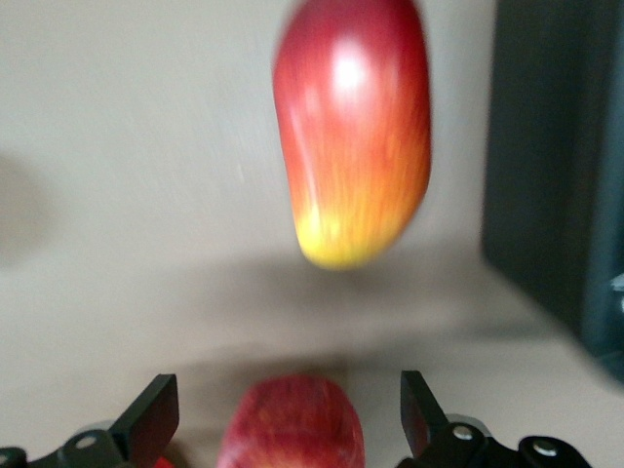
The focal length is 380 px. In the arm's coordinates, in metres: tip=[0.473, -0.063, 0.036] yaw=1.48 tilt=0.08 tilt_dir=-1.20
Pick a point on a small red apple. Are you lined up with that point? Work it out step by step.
Small red apple: pixel (291, 433)
Where the gripper would land: (301, 344)
Offset right in the image: about 0.002 m
Offset up in the image: about -0.013 m
Image right, in the arm's axes = (cos(yaw), sin(yaw)) = (cos(1.48), sin(1.48)) = (0.091, 0.996)
Image up, in the arm's axes = (-sin(yaw), cos(yaw)) = (-0.996, 0.091)
Move = offset right * image right + offset up * image up = 0.002 * (0.091, 0.996) + (-0.013) * (-0.996, 0.091) = (0.013, 0.001) m
Goal = tip + move = (0.473, -0.063) + (0.013, 0.001) = (0.486, -0.062) m
Length of the move = sqrt(0.013^2 + 0.001^2) = 0.013 m
Lined up (within 0.02 m)? 0.013 < 0.02, so yes
